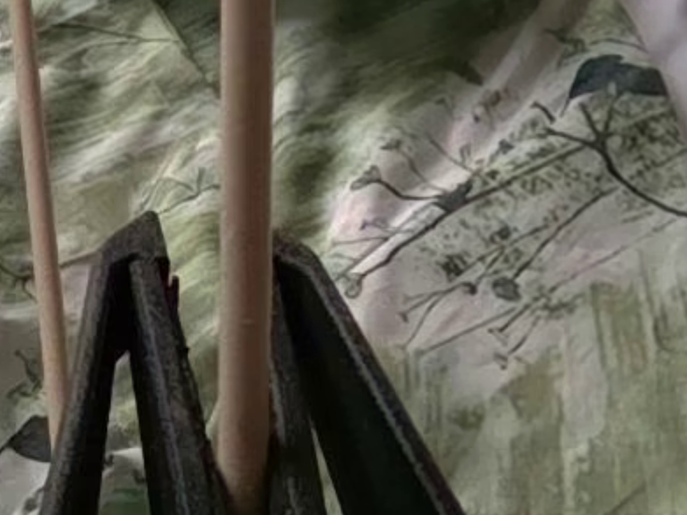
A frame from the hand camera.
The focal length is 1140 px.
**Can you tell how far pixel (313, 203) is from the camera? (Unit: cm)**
37.1 centimetres.

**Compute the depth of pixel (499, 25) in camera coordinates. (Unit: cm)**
40.8 centimetres.

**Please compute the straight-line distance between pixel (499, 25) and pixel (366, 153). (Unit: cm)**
7.1 centimetres.

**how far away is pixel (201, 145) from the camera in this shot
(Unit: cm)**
38.8 centimetres.

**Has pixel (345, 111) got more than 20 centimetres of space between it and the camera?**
Yep.

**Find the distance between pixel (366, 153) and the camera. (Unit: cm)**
37.9 centimetres.

